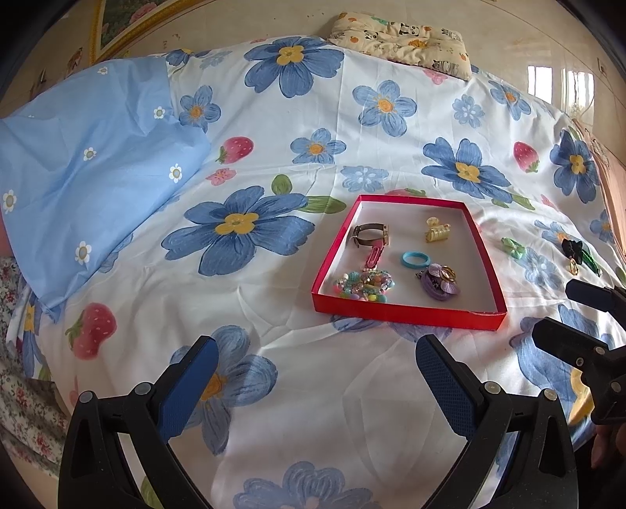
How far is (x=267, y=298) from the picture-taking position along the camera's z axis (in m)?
0.29

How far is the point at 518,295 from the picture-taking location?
0.23 meters

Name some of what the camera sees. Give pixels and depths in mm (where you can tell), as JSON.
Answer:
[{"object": "light blue pillow", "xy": [90, 165]}, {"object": "blue ring", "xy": [416, 259]}, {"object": "pink clip", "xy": [375, 253], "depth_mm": 324}, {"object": "shallow red box", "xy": [403, 312], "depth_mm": 226}, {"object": "beaded bracelet", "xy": [361, 286]}, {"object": "watch", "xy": [371, 235]}]

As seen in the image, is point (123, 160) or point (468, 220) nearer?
point (468, 220)

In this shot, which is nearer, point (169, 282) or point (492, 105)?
point (169, 282)

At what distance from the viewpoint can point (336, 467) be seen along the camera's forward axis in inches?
5.07

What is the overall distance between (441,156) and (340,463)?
0.71 metres

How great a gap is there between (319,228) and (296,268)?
0.349ft

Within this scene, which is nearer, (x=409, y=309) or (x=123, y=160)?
(x=409, y=309)

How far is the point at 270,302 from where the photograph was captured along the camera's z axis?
0.930 feet

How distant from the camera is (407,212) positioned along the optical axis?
0.43 m

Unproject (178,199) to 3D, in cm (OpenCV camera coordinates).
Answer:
(-33.9, -16.8, 50.4)

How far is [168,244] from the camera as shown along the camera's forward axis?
381 millimetres

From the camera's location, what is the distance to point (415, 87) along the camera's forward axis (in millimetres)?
490

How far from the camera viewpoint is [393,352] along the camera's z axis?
0.676ft

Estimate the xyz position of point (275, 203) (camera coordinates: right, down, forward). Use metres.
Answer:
(-0.085, -0.131, 0.469)

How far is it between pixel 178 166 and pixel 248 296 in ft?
1.54

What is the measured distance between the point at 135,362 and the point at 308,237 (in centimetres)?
31.4
